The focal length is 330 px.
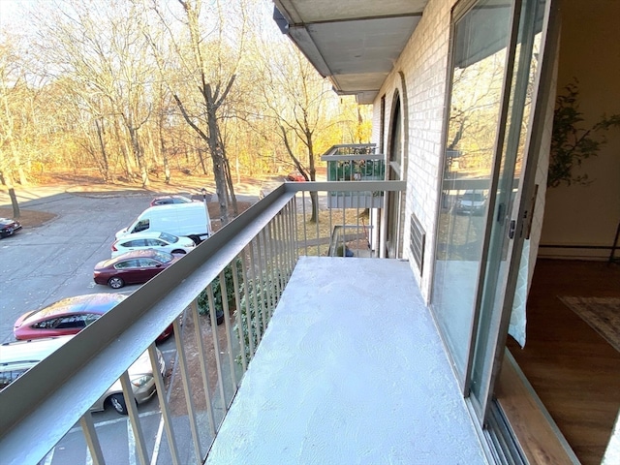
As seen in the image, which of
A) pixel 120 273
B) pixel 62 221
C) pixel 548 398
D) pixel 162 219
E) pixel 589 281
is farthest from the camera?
pixel 62 221

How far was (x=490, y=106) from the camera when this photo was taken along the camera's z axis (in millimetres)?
1432

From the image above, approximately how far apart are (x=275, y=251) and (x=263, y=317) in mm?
569

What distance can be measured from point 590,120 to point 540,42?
214 centimetres

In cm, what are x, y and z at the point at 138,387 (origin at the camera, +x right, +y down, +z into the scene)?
(-241, 218, 461)

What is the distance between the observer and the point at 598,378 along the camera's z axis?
1.56m

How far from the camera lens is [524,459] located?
3.86ft

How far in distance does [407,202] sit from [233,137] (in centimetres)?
1297

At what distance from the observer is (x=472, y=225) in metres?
1.58

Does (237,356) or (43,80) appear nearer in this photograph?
(237,356)

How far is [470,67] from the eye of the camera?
5.61 feet

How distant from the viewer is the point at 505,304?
1216 mm

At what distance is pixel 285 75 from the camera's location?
1116 cm

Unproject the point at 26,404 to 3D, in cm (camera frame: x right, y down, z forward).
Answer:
(-54, 33, 63)

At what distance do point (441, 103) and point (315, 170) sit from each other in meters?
11.4

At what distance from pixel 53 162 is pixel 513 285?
19.9m

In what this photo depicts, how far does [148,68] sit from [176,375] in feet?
35.5

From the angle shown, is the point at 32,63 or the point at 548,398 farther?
the point at 32,63

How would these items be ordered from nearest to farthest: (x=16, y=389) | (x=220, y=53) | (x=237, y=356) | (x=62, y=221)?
(x=16, y=389) < (x=237, y=356) < (x=220, y=53) < (x=62, y=221)

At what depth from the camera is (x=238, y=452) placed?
57.0 inches

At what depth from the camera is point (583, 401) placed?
1.43 meters

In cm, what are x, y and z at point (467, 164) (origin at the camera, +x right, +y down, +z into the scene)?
(82, -36, 172)

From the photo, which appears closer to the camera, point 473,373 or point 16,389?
point 16,389
